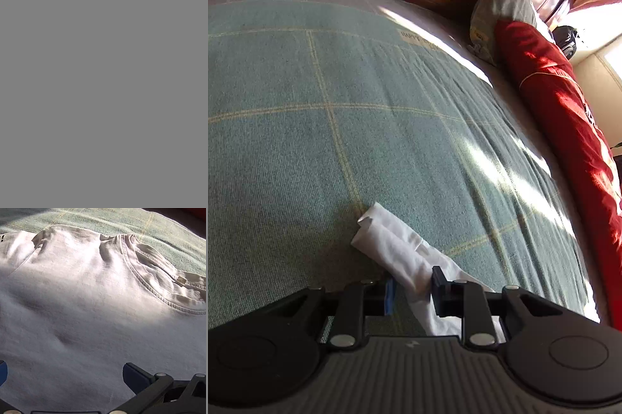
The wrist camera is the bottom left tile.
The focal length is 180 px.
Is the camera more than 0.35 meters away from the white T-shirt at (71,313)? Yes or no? No.
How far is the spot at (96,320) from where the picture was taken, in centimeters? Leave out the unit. 19.9
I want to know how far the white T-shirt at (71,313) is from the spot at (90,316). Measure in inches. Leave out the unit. 0.8
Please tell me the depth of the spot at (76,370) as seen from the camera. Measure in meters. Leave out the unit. 0.169
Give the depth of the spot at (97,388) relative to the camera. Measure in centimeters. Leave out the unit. 16.3
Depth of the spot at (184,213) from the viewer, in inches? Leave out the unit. 14.8
